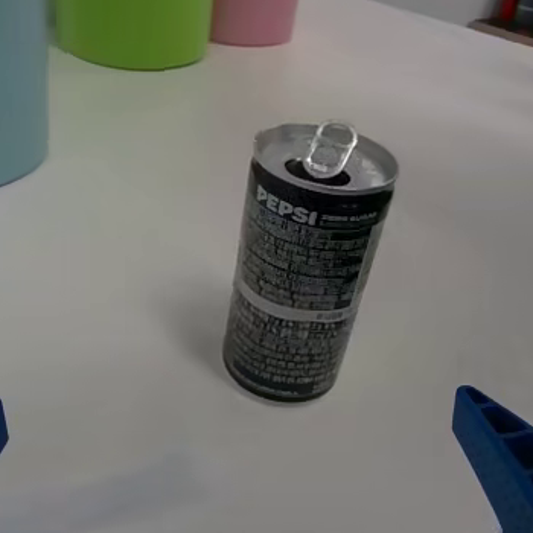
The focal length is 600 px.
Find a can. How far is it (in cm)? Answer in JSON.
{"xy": [312, 223], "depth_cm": 19.9}
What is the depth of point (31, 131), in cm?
37.5
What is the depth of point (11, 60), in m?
0.335
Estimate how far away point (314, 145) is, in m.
0.218
